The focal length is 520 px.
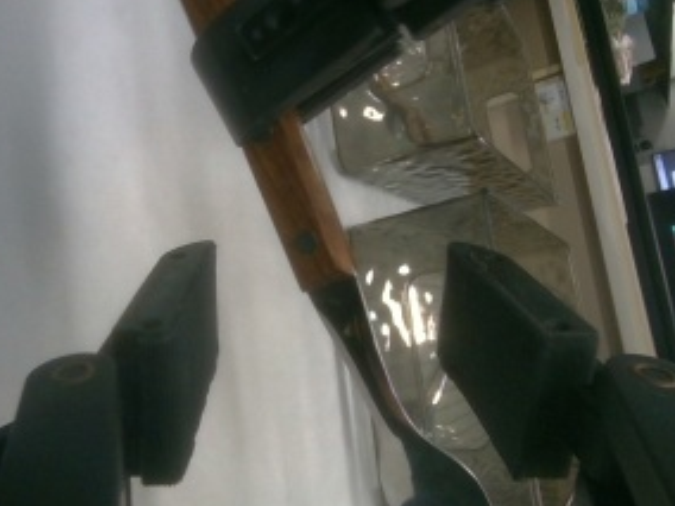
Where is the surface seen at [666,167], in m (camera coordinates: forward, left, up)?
(3.176, -1.885, 0.497)

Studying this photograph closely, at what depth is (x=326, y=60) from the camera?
9.8 cm

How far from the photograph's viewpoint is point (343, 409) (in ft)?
0.815

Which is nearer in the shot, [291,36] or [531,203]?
[291,36]

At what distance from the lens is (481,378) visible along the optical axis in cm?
9.0

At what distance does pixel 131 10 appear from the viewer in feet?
0.581

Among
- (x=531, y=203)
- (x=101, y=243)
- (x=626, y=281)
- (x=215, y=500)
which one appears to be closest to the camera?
(x=101, y=243)

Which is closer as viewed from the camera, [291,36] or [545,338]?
[545,338]

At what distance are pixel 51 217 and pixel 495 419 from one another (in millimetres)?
122

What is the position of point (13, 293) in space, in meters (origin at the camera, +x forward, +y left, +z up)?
(0.124, 0.083, -0.010)

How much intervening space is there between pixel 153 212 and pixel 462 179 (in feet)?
0.710

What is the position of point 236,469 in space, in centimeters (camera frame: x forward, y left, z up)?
(18.1, 3.6, -7.6)

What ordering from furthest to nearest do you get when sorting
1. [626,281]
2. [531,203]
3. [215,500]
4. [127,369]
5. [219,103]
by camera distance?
[626,281], [531,203], [215,500], [219,103], [127,369]

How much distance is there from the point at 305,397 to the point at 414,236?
95 millimetres

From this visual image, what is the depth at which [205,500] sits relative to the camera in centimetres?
16.6

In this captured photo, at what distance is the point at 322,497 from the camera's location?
0.726ft

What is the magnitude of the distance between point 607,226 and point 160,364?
1539mm

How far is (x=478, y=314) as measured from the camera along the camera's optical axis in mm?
90

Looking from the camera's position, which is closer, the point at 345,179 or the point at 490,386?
the point at 490,386

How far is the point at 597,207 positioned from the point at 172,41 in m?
1.451

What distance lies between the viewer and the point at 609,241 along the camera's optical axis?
1.419m

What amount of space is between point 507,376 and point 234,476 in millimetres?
130

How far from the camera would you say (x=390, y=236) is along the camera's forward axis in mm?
267
